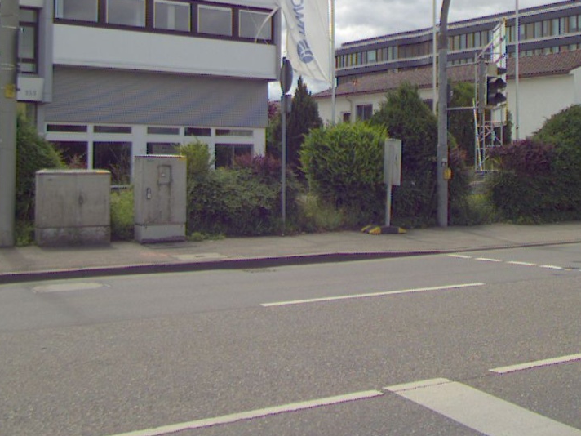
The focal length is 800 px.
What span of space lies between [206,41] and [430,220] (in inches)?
875

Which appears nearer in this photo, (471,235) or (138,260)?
(138,260)

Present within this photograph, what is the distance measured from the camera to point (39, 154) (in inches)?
524

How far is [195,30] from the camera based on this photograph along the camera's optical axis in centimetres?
3576

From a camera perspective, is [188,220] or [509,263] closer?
[509,263]

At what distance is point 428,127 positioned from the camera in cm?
1697

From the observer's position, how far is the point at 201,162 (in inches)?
589

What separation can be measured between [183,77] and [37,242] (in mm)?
25570

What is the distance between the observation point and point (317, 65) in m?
18.9

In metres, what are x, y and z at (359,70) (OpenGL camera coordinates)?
(5.53, 11.44, -64.08)

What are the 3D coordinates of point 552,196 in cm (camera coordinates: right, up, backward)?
(607, 49, -1867)

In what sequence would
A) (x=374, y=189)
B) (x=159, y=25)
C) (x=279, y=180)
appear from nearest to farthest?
(x=279, y=180), (x=374, y=189), (x=159, y=25)

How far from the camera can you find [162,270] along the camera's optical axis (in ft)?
34.5

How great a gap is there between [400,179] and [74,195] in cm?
688

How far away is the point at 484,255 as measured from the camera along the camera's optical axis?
40.0ft

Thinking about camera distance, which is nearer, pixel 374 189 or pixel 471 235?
pixel 471 235

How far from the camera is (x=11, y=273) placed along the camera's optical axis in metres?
10.1

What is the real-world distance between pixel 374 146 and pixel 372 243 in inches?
133

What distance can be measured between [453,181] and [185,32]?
21.4 m

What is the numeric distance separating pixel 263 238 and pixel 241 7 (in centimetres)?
2933

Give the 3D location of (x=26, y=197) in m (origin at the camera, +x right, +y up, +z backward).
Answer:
(-4.27, 0.32, -13.06)

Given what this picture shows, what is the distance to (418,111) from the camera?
17104 mm

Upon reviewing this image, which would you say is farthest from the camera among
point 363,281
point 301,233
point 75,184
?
point 301,233
